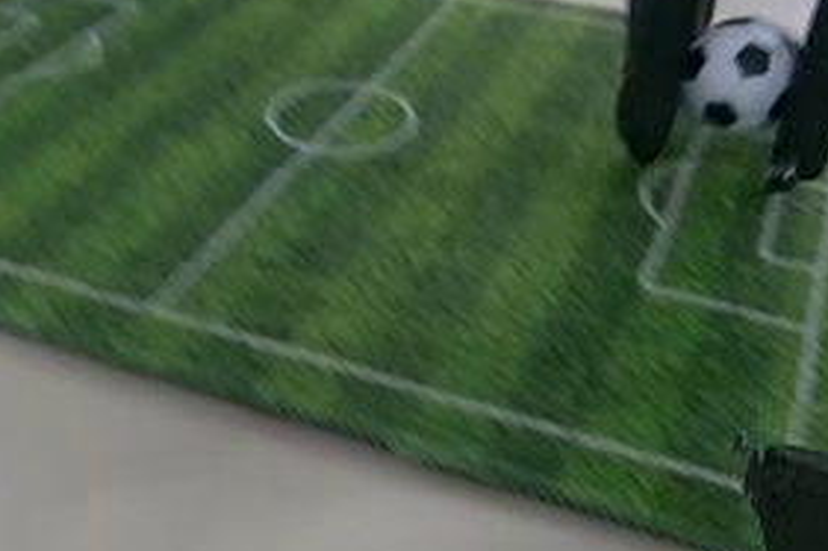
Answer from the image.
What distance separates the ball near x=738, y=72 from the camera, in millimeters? 235 mm
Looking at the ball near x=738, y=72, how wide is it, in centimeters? 2.0 cm
